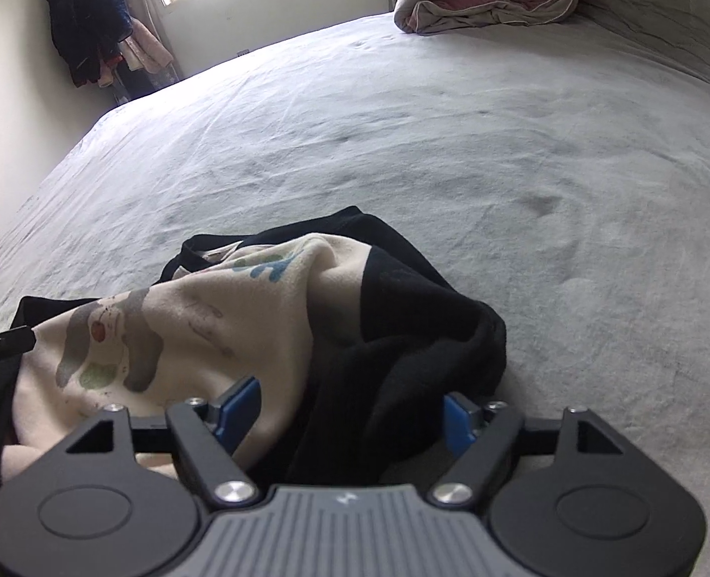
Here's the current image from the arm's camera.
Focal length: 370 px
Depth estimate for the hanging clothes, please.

144 centimetres

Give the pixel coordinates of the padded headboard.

Not found

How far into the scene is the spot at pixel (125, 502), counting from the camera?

5 centimetres

